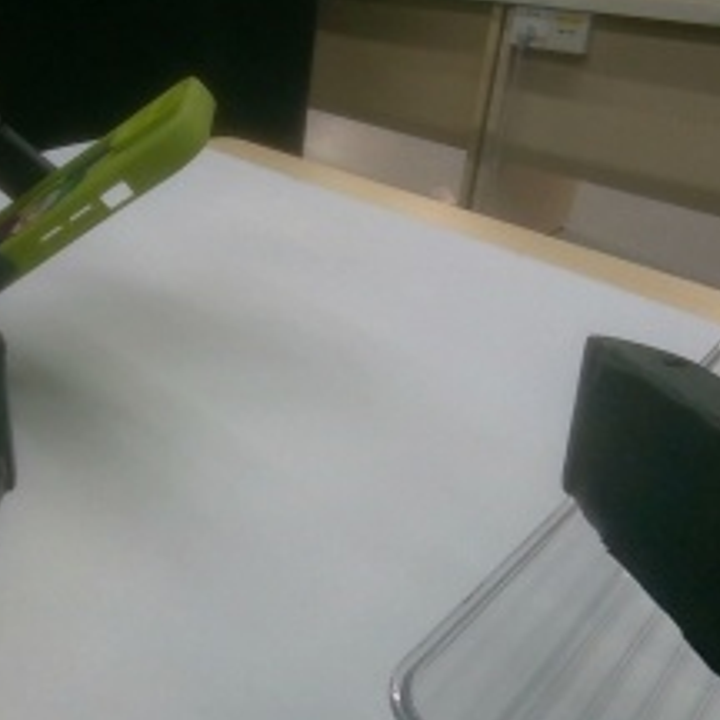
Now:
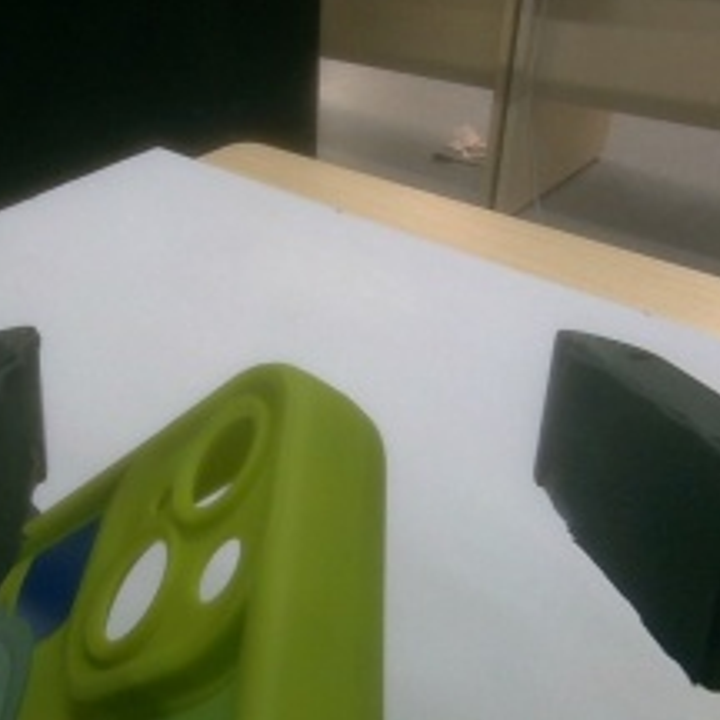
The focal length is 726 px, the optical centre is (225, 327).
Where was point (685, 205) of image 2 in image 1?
hidden
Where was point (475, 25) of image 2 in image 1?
[454, 90]
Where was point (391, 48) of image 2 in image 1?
[378, 105]
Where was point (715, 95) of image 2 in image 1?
[661, 169]
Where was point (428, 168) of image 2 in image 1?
hidden
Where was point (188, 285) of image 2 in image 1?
[167, 212]
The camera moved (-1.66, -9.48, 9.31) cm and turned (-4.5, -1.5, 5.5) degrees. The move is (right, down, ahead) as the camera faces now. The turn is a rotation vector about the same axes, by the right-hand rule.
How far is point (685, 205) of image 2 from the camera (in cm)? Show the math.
Match in image 1: hidden, so can't triangulate
Estimated depth ~ 183.4 cm
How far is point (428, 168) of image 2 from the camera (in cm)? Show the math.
Match in image 1: hidden, so can't triangulate
Estimated depth ~ 213.0 cm
